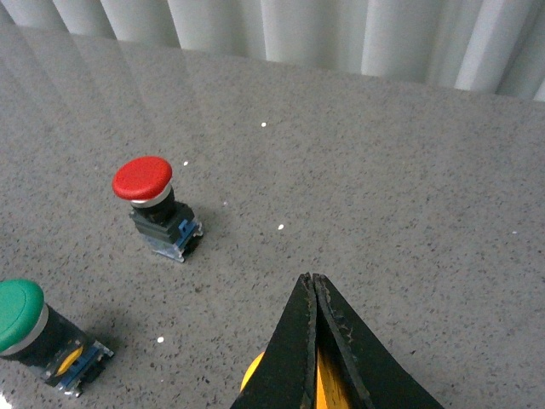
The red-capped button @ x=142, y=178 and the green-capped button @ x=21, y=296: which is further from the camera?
the red-capped button
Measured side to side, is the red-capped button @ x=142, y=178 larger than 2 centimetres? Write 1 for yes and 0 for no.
1
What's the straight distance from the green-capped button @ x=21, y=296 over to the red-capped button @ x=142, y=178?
approximately 93 millimetres
